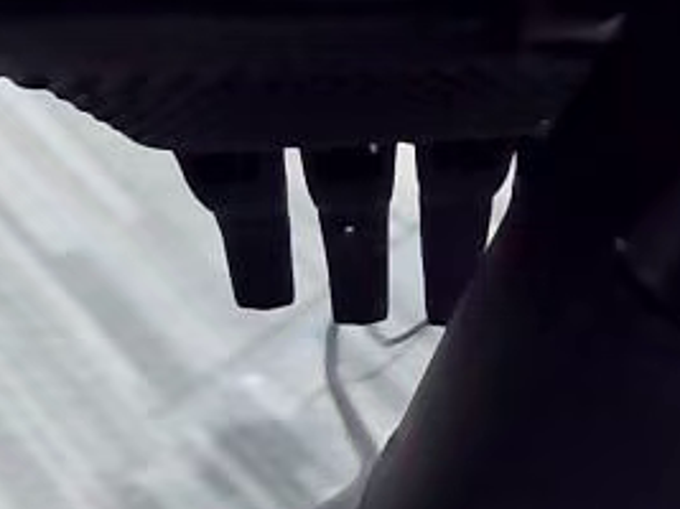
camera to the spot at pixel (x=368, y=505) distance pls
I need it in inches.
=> 3.3
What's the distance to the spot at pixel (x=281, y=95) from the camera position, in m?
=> 0.079
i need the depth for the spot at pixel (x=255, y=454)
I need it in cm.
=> 63.7
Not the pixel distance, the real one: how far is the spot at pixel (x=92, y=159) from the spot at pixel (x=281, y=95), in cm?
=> 74.0
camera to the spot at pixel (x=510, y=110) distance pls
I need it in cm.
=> 7.8
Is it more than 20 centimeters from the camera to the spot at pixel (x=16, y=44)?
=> no
